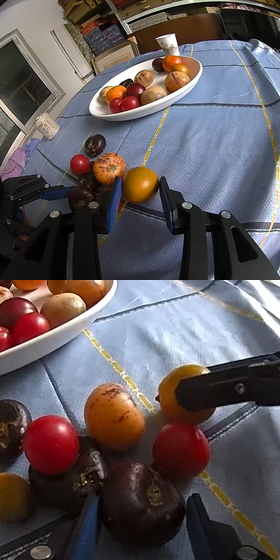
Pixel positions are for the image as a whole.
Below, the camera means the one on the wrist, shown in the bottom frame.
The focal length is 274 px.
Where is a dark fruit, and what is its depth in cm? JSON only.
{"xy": [143, 508], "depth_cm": 11.0}
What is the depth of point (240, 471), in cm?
15.4
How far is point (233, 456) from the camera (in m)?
0.161
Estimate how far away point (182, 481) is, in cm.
15.1
